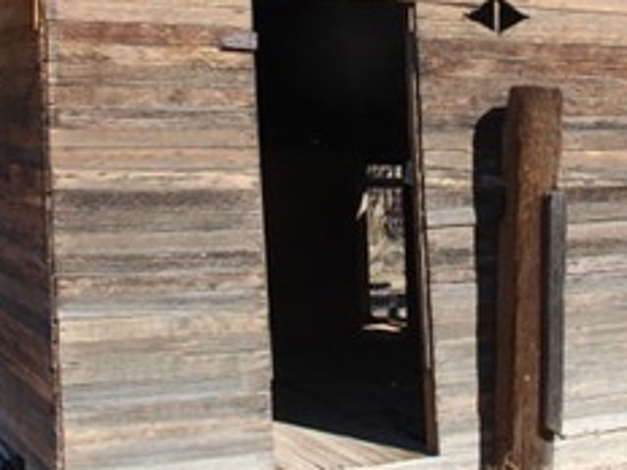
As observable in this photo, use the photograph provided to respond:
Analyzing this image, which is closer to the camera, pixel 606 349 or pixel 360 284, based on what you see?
pixel 606 349

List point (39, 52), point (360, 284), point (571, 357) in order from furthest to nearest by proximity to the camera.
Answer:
point (360, 284)
point (571, 357)
point (39, 52)

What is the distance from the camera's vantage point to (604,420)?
25.3ft

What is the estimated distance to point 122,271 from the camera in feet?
21.3

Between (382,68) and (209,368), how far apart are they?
161 inches

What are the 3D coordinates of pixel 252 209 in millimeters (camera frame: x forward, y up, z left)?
(6732, 138, 311)

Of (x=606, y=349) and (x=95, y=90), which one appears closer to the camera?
(x=95, y=90)

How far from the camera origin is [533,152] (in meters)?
7.12

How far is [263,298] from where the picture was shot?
673 centimetres

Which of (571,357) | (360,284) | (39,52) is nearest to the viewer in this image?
(39,52)

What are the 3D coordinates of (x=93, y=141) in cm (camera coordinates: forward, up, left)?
(642, 46, 108)

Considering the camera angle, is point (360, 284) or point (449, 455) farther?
point (360, 284)

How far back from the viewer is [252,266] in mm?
6733

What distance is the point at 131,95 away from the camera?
21.2 feet

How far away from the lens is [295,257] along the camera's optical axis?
11.5 meters

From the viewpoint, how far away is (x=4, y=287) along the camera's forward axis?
7.34 meters

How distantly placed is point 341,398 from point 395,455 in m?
1.76

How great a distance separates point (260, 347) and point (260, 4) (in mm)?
3796

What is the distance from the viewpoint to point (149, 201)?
6.54 meters

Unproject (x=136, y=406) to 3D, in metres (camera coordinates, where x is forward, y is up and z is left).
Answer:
(6.51, -0.83, 0.86)

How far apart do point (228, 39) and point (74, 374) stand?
1825mm

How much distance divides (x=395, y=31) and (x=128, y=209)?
3454 mm

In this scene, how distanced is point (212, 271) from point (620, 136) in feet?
8.98
